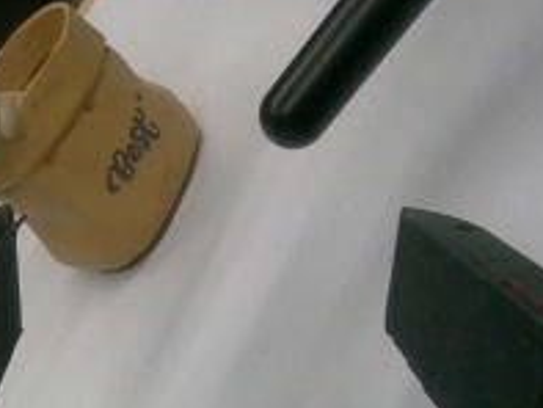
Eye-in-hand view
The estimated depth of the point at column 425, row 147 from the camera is 0.184m.
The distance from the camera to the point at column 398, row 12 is 0.100m.
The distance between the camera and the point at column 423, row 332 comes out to 0.095m.
